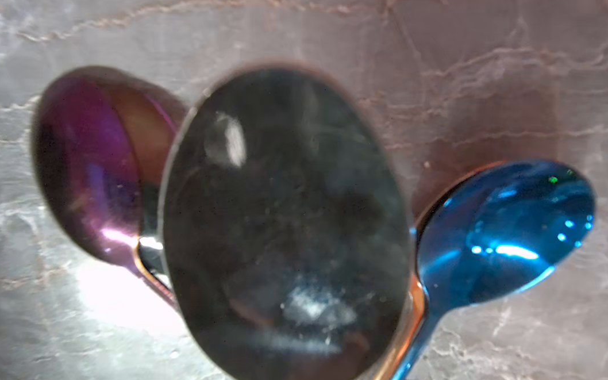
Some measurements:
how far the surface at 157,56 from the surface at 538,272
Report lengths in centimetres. 12.4cm
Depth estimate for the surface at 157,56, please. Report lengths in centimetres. 11.8cm
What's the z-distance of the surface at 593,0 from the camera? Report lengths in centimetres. 10.9cm
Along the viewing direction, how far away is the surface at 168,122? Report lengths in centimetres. 11.8cm
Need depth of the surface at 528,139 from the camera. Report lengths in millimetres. 120mm
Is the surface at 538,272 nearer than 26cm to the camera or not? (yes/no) yes
